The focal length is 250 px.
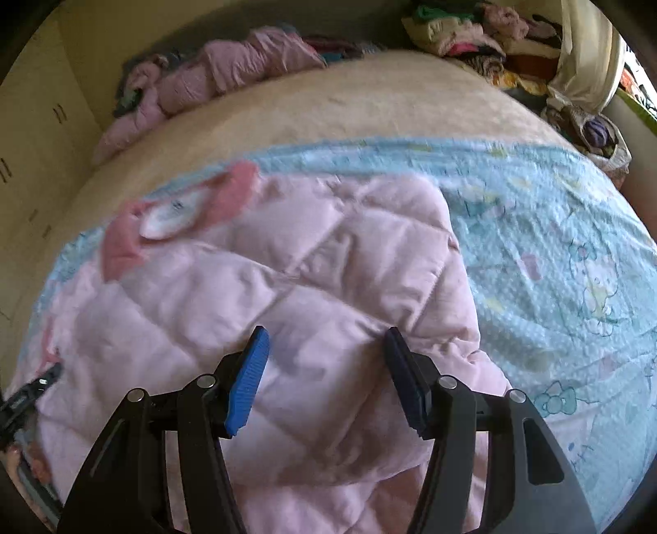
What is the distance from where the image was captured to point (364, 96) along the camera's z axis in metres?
0.474

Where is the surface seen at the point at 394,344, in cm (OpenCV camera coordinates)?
(2.9, 3.2, 10.3)

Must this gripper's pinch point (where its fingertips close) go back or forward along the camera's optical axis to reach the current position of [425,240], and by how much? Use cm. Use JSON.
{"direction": "forward", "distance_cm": 2.1}

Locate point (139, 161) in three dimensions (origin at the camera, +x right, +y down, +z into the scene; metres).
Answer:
(-0.612, -0.357, 0.597)

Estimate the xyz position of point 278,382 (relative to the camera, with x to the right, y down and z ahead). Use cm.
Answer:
(-2.3, 5.4, 11.1)

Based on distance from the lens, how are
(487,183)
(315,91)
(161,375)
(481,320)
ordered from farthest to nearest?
(315,91) > (487,183) > (481,320) > (161,375)

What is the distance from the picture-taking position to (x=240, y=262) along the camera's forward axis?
0.157 meters

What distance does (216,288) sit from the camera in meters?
0.143

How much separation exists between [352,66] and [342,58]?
0.208 meters

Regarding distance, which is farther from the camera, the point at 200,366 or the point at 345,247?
the point at 345,247

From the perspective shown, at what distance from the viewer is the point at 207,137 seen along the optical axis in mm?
492

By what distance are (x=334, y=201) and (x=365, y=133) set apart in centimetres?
23.5

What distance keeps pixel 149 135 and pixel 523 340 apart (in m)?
1.409

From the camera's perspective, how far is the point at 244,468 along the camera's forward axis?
8.8 centimetres

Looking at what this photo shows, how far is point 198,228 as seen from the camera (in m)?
0.222

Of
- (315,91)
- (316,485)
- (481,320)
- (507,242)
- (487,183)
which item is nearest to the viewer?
(316,485)

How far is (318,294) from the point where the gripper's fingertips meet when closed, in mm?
26

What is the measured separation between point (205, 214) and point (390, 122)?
335 mm

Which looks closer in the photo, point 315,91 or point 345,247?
point 345,247

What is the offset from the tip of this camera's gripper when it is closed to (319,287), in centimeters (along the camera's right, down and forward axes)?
(-0.5, -2.7, 1.5)

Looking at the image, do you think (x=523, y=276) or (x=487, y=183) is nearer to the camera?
(x=523, y=276)

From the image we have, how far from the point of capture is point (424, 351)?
0.371 feet

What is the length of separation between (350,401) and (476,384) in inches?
2.53

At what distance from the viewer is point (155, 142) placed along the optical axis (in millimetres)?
681

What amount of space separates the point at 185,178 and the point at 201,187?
108 millimetres

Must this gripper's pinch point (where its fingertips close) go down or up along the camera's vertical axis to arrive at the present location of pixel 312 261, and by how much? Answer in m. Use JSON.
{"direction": "up", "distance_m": 0.042}

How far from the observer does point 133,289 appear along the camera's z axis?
15.4cm
